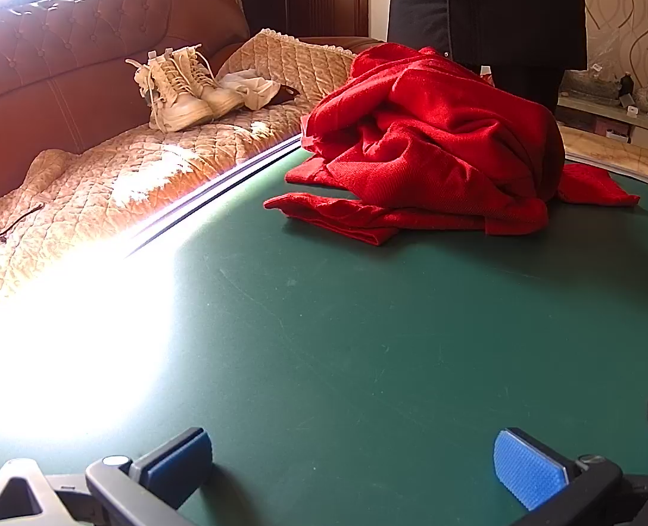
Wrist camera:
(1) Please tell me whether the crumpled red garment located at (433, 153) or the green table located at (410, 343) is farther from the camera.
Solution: The crumpled red garment.
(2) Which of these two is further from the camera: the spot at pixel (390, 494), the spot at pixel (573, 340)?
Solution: The spot at pixel (573, 340).
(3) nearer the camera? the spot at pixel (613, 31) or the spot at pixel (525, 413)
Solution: The spot at pixel (525, 413).
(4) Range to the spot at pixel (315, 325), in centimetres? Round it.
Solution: 22 cm.
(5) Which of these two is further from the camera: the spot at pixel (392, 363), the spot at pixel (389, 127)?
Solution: The spot at pixel (389, 127).
